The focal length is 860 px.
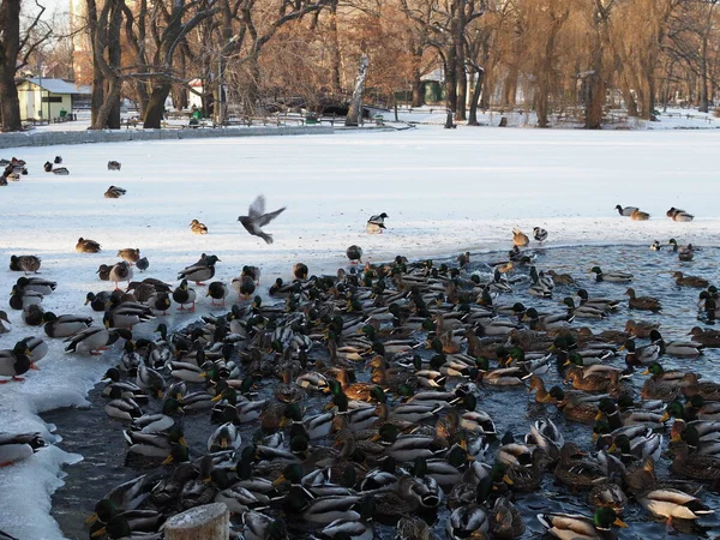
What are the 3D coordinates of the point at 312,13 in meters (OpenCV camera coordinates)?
(-3.25, -17.59, 59.03)

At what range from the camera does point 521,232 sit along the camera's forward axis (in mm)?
15133

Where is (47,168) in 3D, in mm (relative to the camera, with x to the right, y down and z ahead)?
(-7936, -2574, 21828)

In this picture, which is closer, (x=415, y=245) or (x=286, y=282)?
(x=286, y=282)

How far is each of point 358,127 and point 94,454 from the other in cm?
4205

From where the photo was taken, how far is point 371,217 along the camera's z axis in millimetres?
15148

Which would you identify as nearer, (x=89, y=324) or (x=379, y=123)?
(x=89, y=324)

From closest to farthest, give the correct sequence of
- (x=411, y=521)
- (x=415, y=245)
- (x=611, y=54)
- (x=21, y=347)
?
1. (x=411, y=521)
2. (x=21, y=347)
3. (x=415, y=245)
4. (x=611, y=54)

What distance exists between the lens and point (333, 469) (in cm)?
612

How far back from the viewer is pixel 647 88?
52.7 m

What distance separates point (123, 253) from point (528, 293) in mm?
5535

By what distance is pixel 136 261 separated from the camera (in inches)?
457

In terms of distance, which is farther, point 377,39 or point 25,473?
point 377,39

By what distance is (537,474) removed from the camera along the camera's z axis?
19.8 ft

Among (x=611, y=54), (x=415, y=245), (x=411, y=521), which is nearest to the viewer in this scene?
(x=411, y=521)

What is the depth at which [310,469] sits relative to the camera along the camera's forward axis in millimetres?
6133

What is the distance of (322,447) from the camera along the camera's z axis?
6.48 meters

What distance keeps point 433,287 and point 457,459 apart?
17.2 feet

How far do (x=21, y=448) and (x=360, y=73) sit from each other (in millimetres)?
45973

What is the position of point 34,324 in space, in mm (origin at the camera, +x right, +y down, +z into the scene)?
(-3380, 567, 8922)

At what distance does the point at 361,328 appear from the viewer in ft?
31.5

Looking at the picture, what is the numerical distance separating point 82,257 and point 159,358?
437 centimetres

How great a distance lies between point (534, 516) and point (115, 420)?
344cm
